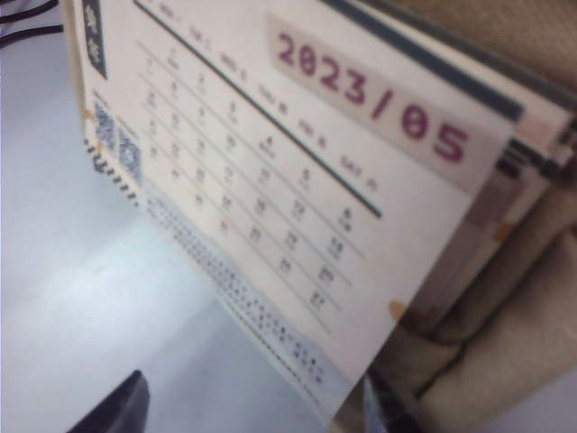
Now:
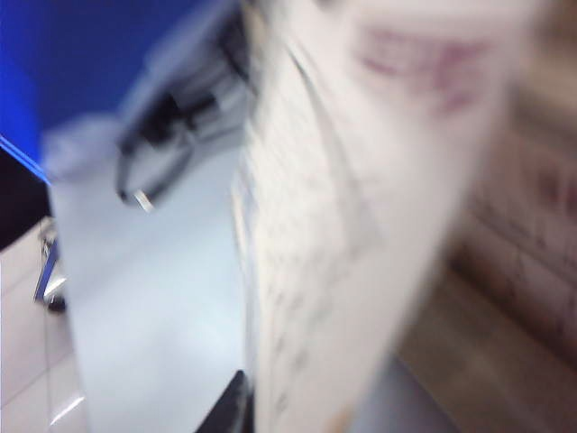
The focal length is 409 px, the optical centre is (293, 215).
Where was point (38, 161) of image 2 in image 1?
out of view
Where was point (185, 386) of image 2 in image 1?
out of view
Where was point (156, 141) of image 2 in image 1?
out of view
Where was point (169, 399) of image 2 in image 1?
out of view
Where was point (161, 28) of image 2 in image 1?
out of view
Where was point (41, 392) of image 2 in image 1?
out of view
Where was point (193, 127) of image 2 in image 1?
out of view
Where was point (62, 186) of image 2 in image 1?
out of view
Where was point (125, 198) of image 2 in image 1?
out of view
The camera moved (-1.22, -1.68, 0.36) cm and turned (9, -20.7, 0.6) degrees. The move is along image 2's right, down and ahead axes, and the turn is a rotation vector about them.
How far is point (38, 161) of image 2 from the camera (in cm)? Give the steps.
Match in image 1: out of view, so can't triangulate
Depth by eye ≈ 43.7 cm
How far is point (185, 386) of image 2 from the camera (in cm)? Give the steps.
Match in image 1: out of view, so can't triangulate
Depth by eye ≈ 22.4 cm
